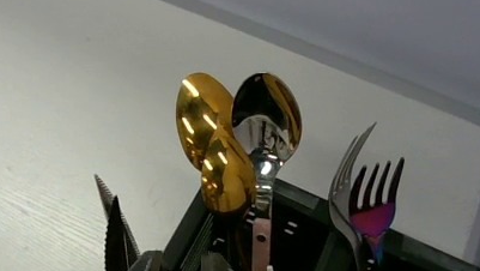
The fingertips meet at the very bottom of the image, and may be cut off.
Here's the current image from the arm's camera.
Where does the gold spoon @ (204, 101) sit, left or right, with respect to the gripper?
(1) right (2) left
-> 1
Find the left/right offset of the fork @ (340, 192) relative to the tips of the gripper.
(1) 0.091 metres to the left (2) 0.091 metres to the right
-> 2
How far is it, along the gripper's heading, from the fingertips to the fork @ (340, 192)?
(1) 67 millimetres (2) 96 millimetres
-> 2
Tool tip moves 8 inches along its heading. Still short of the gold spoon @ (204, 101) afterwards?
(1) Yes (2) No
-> 2
